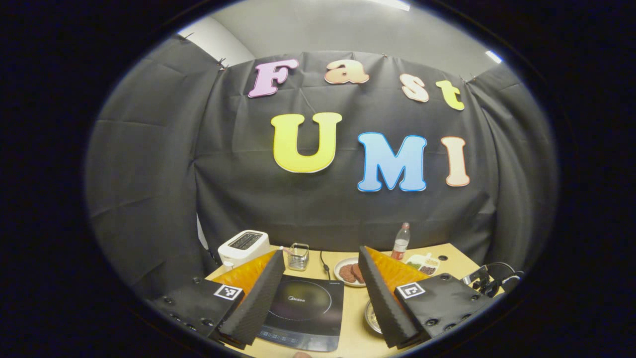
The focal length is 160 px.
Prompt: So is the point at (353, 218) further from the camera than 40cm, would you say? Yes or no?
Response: yes

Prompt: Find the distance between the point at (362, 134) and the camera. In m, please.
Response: About 0.652m.

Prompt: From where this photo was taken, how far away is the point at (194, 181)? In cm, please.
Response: 78.2cm, roughly.

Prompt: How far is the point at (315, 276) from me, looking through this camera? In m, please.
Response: I'd estimate 0.516m.

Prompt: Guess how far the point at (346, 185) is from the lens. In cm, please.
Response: Looks like 68.8cm.

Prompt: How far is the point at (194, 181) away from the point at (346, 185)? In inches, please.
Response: Approximately 35.6in.

